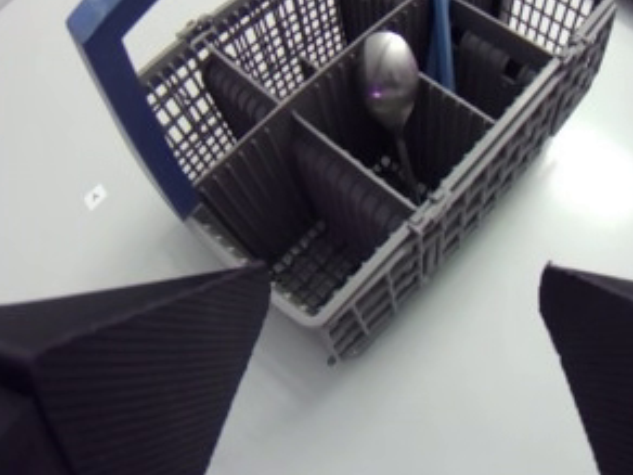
The distance from the camera to the point at column 590, row 434 comes out to 8.6 cm.
Measured from the camera, the spoon at column 386, row 68 is 19.9 cm away.
From where the picture was taken, the point at column 510, row 98 is about 22.9 cm away.
The point at column 61, row 72 lies at roughly 40.7 cm from the camera.
Of the point at column 207, row 365 and the point at column 631, row 415, the one farther from the camera is the point at column 207, row 365.
Comparing the point at column 517, row 454 with the point at column 154, row 328, the object at greater depth is the point at column 517, row 454.
In the real scene, the point at column 61, row 72 and the spoon at column 386, row 68 are separated by 35.5 cm, point to point.
